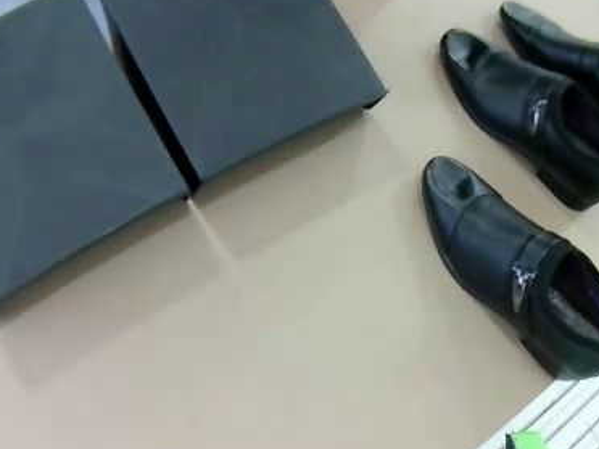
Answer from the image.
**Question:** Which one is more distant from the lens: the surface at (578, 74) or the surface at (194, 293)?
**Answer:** The surface at (578, 74).

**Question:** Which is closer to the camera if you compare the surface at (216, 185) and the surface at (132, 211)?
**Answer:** That would be the surface at (132, 211).

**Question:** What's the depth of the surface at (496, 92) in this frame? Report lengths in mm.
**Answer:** That's 632 millimetres.

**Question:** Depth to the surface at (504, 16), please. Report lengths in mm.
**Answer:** 726 millimetres, roughly.

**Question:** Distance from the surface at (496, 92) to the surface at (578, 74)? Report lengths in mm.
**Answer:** Somewhere around 129 millimetres.

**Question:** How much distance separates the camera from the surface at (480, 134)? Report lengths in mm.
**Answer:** The camera is 655 millimetres from the surface at (480, 134).

